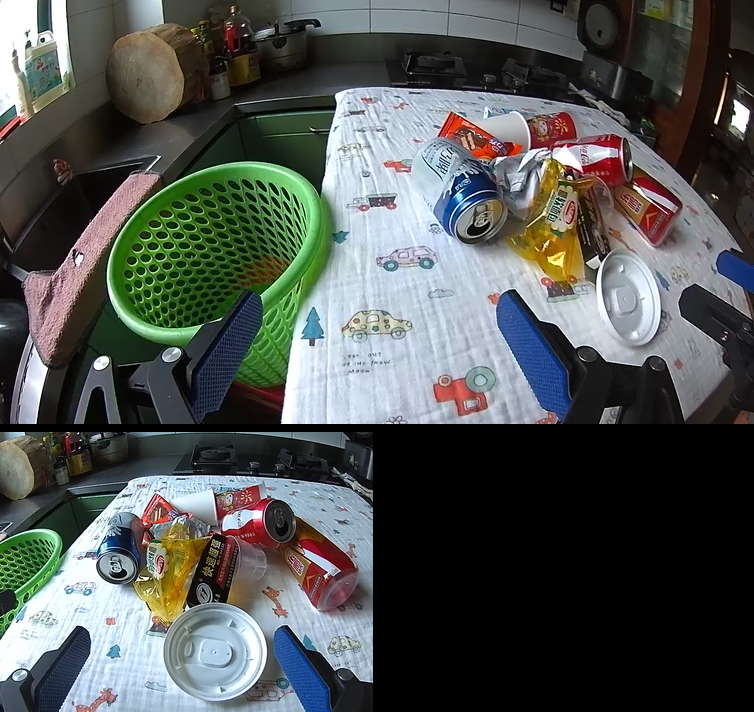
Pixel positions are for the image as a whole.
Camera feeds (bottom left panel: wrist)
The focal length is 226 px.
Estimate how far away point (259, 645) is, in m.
0.196
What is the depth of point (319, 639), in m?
0.210
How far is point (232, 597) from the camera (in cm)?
27.8
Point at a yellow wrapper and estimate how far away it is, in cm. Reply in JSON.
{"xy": [169, 572], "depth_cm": 24.0}
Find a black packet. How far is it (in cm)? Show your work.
Pixel: (214, 572)
Edges: (196, 568), (232, 580)
Apparent size = sqrt((232 - 196)^2 + (580 - 568)^2) = 38 px
True size: about 4.4 cm
Distance = focal length * true size / apparent size = 226 * 4.4 / 38 = 26.2 cm
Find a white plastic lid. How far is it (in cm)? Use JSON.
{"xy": [215, 650], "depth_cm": 20.2}
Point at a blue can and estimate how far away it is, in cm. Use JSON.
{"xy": [119, 553], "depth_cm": 27.7}
